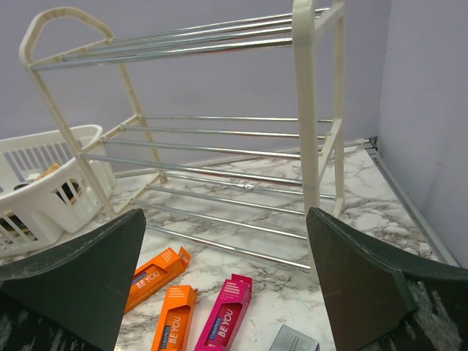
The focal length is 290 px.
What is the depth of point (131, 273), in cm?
13.1
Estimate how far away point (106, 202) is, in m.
0.615
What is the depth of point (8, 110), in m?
0.772
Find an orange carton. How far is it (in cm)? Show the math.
Position in the image: (168, 265)
Edge pixels: (144, 265), (160, 288)
Size in the image = √((160 − 144)² + (288 − 265)²) = 28 px
True size ≈ 4.9 cm
Depth = focal length × true size ÷ size in the image = 290 × 4.9 ÷ 28 = 50.8 cm
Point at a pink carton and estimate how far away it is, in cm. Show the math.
Position in the image: (227, 316)
Edge pixels: (212, 309), (241, 322)
Size in the image = √((241 − 212)² + (322 − 309)²) = 32 px
True size ≈ 4.5 cm
Depth = focal length × true size ÷ size in the image = 290 × 4.5 ÷ 32 = 40.8 cm
